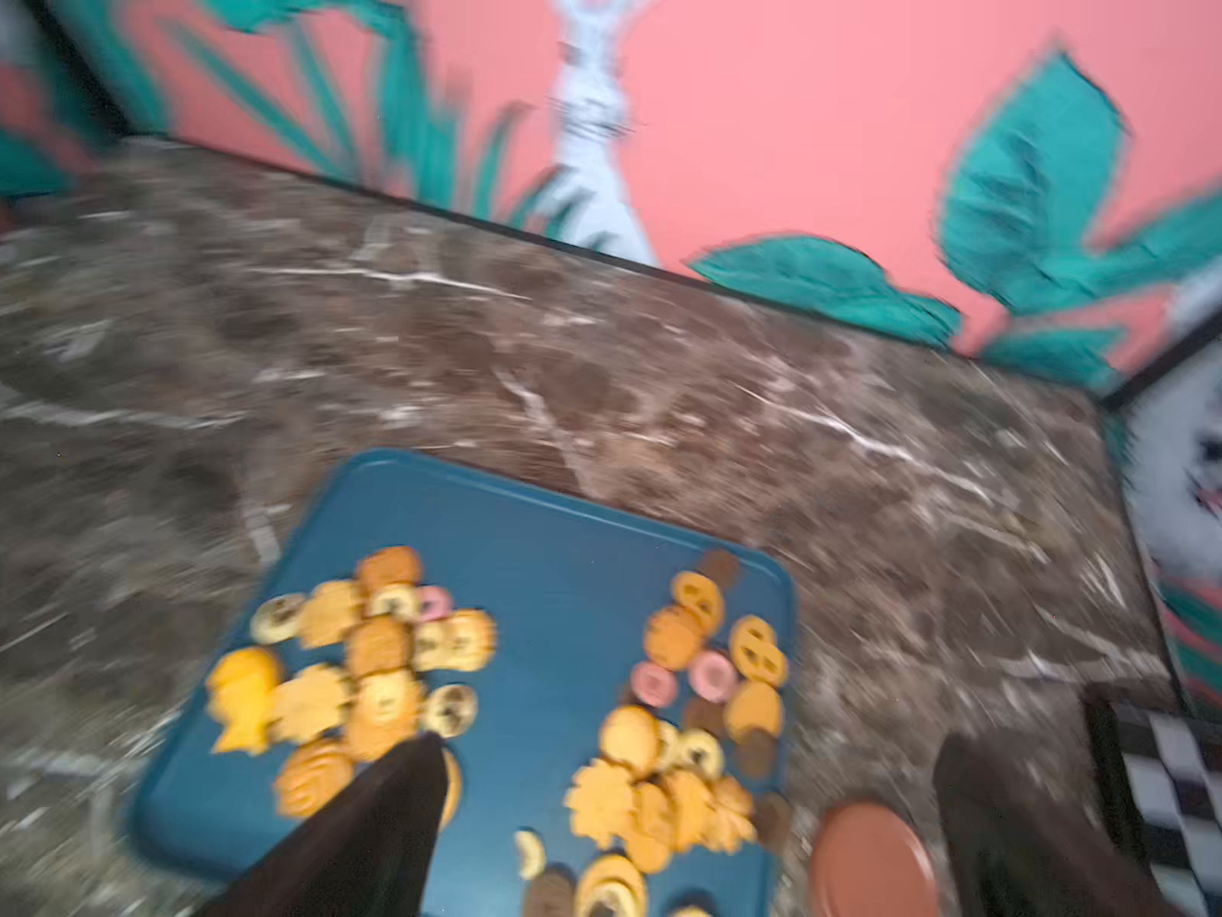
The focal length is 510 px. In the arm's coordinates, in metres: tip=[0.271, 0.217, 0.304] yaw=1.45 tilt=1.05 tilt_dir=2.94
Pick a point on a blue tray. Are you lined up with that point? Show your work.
Blue tray: pixel (566, 568)
Where the gripper would land, going straight down: (624, 813)
Offset right in the image ≈ -0.056 m
Offset up in the image ≈ 0.151 m
Image right, in the arm's axes = (cos(yaw), sin(yaw)) = (cos(1.45), sin(1.45)) = (0.121, 0.993)
Image up, in the arm's axes = (-sin(yaw), cos(yaw)) = (-0.993, 0.121)
Move = offset right * image right + offset up * image up = -0.056 * (0.121, 0.993) + 0.151 * (-0.993, 0.121) = (-0.157, -0.037) m
Goal = tip + move = (0.271, 0.217) + (-0.157, -0.037) = (0.114, 0.180) m
Length of the move = sqrt((-0.157)^2 + (-0.037)^2) = 0.161 m
Lined up (within 0.02 m)? 0.161 >= 0.02, so no
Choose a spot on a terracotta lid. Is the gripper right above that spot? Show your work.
Terracotta lid: pixel (871, 873)
Where the gripper would land, going straight down: (624, 813)
Offset right in the image ≈ 0.161 m
Offset up in the image ≈ -0.029 m
Image right, in the arm's axes = (cos(yaw), sin(yaw)) = (cos(1.45), sin(1.45)) = (0.121, 0.993)
Image up, in the arm's axes = (-sin(yaw), cos(yaw)) = (-0.993, 0.121)
Move = offset right * image right + offset up * image up = 0.161 * (0.121, 0.993) + (-0.029) * (-0.993, 0.121) = (0.048, 0.156) m
Goal = tip + move = (0.271, 0.217) + (0.048, 0.156) = (0.319, 0.373) m
Length of the move = sqrt(0.048^2 + 0.156^2) = 0.163 m
Lined up (within 0.02 m)? 0.163 >= 0.02, so no
